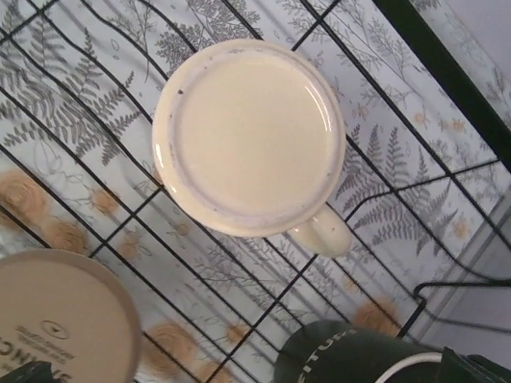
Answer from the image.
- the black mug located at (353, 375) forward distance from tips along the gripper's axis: 8.9 cm
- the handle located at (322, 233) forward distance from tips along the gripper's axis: 14.2 cm
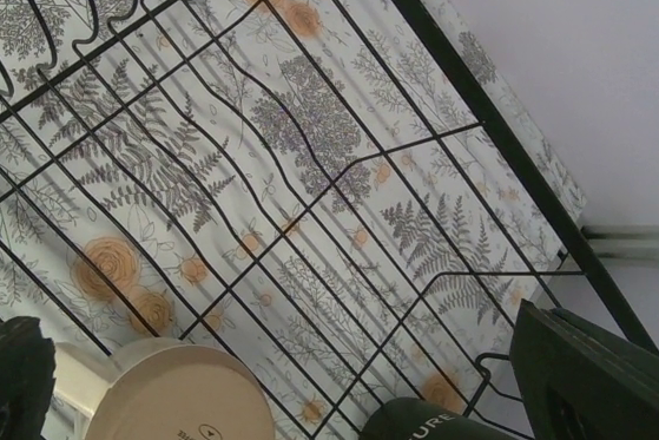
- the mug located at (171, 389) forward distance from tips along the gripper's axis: 9.1 cm
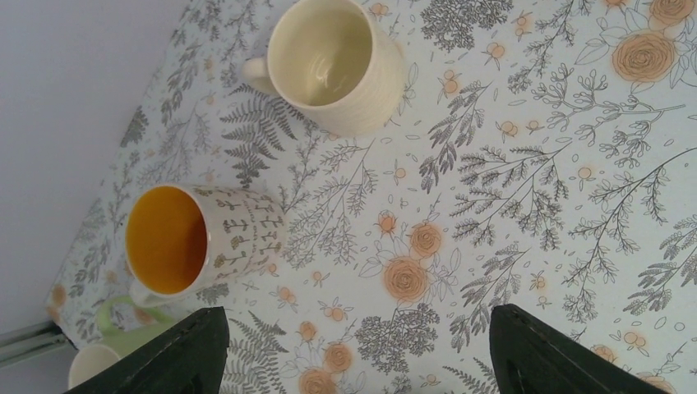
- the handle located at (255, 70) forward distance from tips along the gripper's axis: 24.3 cm
